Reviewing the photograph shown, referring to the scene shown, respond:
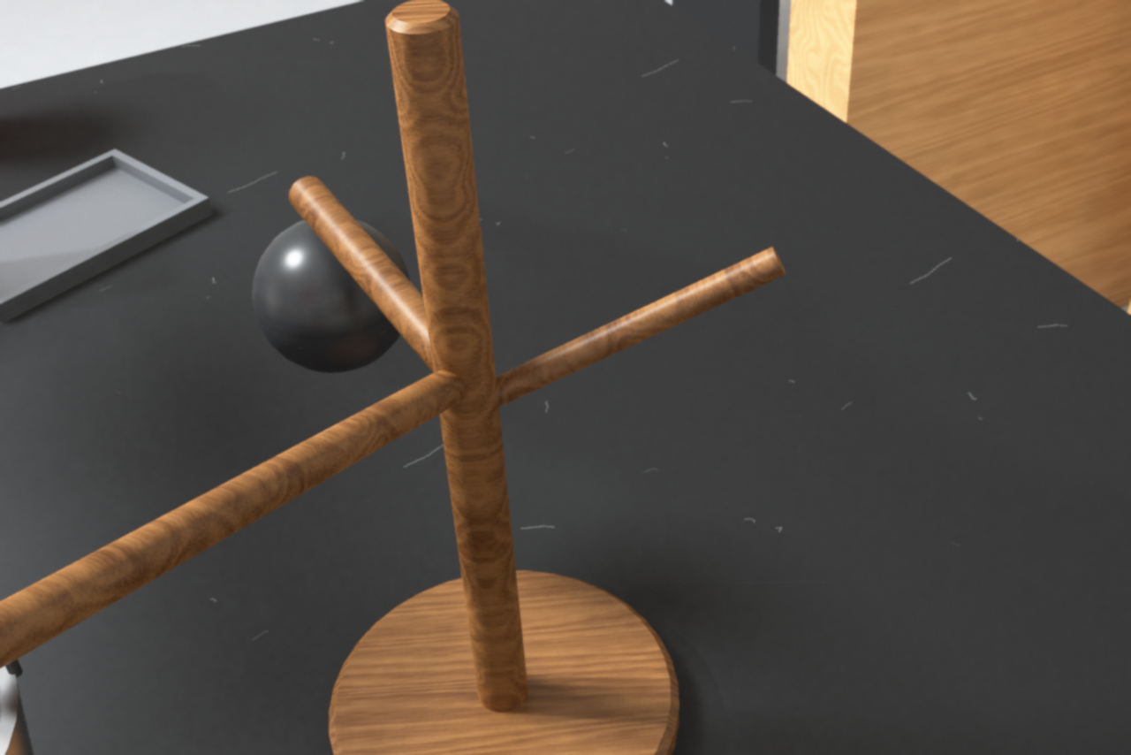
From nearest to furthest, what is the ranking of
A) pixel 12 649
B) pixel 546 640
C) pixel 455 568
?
pixel 12 649, pixel 546 640, pixel 455 568

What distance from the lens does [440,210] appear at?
14.84 inches

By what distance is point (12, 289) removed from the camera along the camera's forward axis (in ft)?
2.509

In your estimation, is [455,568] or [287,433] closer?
[455,568]

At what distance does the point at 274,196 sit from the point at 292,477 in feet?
1.715

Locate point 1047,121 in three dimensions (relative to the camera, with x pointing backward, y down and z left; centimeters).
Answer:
(-192.4, -35.2, -66.4)

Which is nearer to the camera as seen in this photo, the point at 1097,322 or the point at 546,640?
the point at 546,640

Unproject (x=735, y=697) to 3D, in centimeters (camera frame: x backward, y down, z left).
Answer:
(-52.5, 12.0, -6.4)

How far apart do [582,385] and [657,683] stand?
0.649 feet

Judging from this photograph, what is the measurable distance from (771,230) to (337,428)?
1.506 ft

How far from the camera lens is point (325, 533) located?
0.606 m

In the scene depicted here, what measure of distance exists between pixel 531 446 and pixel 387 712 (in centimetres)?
16.9

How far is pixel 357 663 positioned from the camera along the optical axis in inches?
20.85

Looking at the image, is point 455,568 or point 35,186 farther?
point 35,186

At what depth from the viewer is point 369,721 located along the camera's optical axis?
508mm

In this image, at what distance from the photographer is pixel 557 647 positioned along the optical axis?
53.1cm

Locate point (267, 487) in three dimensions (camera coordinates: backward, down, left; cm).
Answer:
(-33.4, 2.6, 7.1)

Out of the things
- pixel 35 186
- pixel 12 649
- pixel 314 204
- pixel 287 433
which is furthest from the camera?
pixel 35 186

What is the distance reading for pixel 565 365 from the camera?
0.418 m

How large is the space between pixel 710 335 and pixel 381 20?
17.92 inches

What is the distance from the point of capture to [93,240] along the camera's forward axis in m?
0.801

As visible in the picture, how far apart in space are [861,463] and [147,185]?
0.472 m

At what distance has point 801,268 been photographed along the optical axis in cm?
74.8
